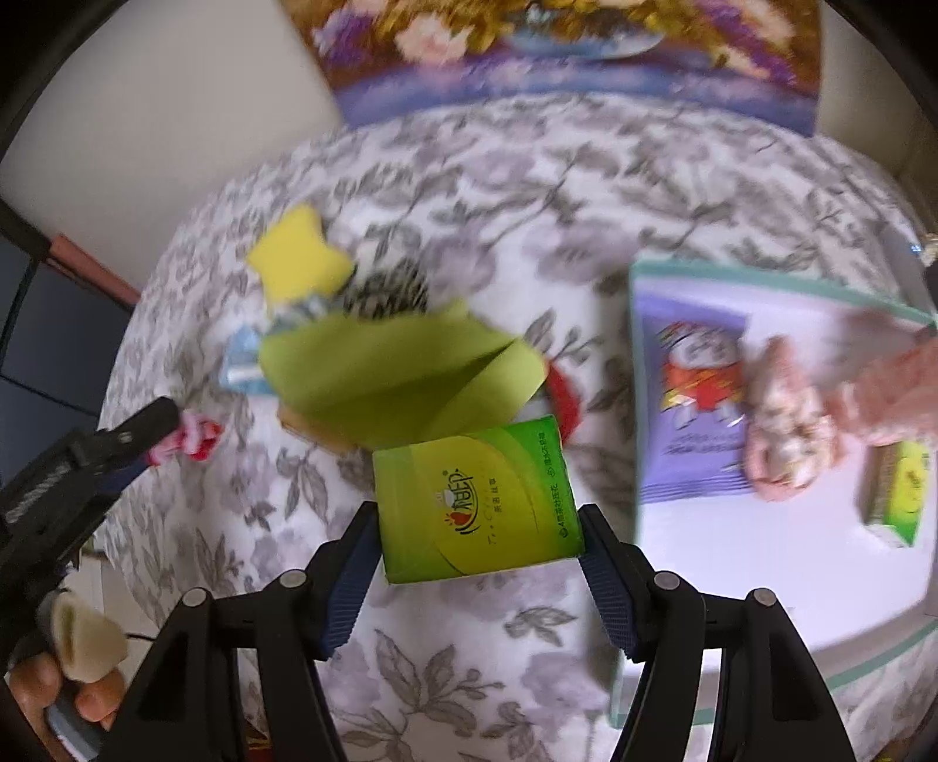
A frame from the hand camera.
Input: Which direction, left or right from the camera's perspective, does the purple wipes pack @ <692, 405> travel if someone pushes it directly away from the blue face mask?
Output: right
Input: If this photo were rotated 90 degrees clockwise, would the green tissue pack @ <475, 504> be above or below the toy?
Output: below
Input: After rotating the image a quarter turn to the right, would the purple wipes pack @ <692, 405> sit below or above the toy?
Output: below
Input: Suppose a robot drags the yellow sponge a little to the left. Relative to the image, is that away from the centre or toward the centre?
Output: away from the centre
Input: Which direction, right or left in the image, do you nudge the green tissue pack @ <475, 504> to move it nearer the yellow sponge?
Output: left
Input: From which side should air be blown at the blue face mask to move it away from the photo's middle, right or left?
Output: right
